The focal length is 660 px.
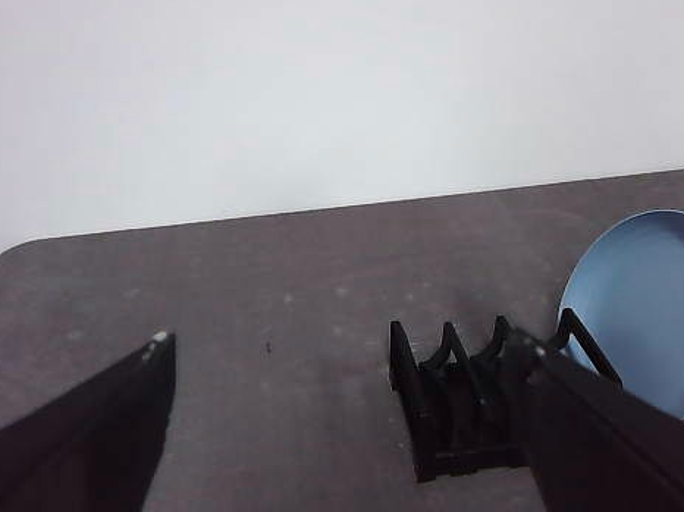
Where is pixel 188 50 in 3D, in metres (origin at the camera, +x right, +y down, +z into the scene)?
(-0.187, -0.250, 0.800)

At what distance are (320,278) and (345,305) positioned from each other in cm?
6.2

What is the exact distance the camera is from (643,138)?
97.2cm

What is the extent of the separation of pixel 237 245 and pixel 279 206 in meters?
0.10

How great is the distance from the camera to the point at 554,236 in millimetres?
876

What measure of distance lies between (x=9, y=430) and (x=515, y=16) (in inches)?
33.77

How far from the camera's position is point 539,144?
0.95 meters

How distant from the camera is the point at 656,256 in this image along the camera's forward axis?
0.61 m

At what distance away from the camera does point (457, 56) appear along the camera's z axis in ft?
2.81

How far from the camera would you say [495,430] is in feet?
1.97

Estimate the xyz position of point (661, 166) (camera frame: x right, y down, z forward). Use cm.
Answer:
(48.3, -13.6, 100.7)

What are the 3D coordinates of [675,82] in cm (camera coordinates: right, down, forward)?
(46.7, -24.3, 92.7)

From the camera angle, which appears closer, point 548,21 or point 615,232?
point 615,232

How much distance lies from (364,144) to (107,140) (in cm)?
33.7

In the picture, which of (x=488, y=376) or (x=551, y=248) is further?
(x=551, y=248)

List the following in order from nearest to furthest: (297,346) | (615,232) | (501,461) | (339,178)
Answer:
(501,461) → (615,232) → (297,346) → (339,178)

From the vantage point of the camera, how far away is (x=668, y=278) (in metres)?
0.59

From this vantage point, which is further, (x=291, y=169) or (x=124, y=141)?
(x=291, y=169)

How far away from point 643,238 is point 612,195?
0.36 m

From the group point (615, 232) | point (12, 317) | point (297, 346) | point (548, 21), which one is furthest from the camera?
point (548, 21)

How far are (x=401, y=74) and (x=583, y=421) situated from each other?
2.643 feet

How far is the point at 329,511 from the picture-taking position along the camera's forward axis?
1.838ft

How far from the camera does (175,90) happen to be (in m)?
0.82
